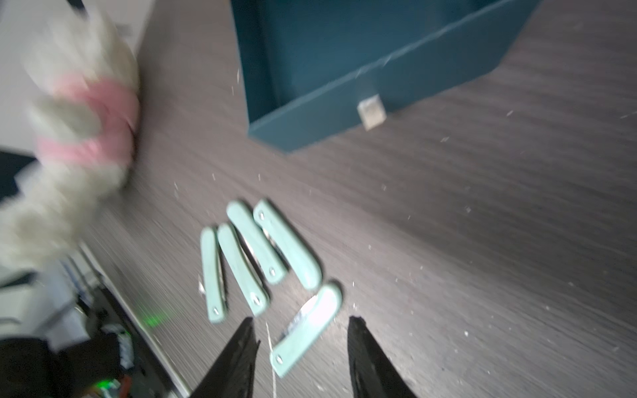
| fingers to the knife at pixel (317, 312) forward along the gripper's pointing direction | 8 centimetres |
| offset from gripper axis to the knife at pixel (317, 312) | right 1 centimetre, then down 9 centimetres |
